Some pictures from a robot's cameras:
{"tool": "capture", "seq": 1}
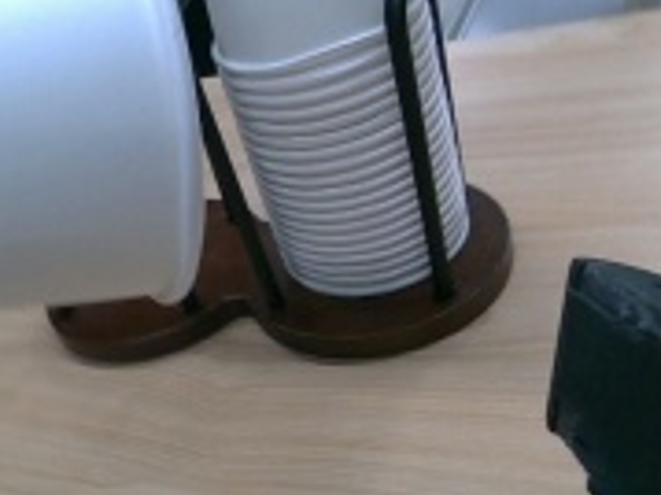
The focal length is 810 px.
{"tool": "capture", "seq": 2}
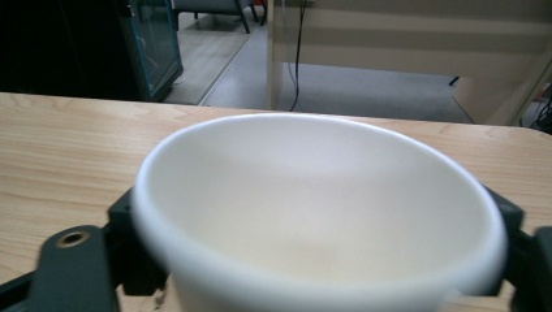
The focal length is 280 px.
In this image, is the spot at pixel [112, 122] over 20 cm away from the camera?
Yes

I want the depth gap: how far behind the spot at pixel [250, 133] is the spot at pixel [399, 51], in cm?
~112.7 cm

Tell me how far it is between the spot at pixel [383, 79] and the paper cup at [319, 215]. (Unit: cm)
~224.1 cm

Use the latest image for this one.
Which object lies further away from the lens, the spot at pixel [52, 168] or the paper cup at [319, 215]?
The spot at pixel [52, 168]

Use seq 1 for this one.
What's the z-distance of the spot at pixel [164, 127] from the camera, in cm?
~12.0 cm

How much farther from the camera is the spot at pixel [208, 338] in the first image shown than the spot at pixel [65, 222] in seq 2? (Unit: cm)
16.6 cm

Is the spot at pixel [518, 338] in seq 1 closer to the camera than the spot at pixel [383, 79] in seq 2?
Yes

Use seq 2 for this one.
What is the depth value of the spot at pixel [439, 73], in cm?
~128.2 cm

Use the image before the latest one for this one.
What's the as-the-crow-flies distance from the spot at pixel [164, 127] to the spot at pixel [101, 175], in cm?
~1.2 cm

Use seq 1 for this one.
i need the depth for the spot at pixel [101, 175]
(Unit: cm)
~12.0 cm

